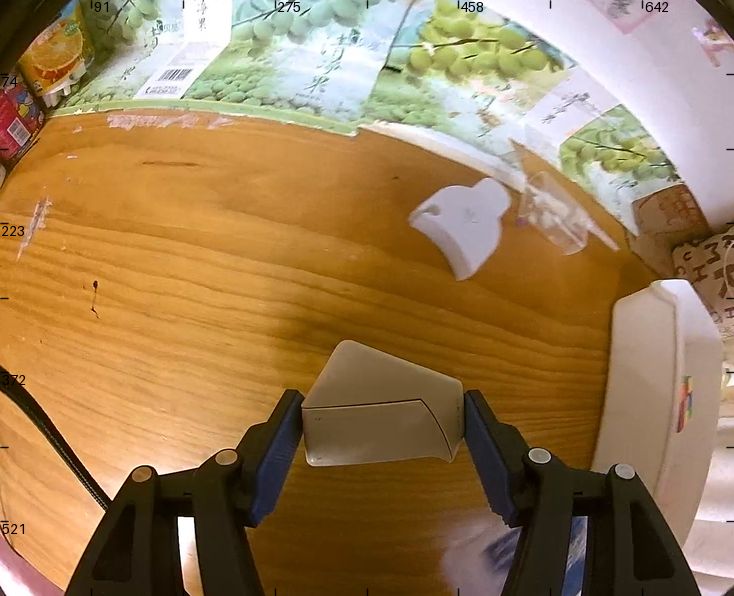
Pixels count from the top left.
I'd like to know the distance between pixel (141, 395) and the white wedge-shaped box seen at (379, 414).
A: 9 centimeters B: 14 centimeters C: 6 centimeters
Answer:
B
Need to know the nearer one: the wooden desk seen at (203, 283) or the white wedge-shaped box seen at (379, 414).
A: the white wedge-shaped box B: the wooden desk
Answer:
A
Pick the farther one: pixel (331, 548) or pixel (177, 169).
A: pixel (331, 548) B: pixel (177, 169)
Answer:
B
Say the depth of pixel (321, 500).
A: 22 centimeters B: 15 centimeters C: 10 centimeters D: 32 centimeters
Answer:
B
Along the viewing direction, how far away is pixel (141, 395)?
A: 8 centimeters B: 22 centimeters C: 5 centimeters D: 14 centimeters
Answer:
D
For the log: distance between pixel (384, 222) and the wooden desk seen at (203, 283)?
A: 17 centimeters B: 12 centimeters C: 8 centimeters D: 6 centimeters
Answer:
B
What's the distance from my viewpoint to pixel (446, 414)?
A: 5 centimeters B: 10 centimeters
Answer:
B
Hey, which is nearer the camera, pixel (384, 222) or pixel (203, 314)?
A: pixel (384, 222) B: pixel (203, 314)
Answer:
B
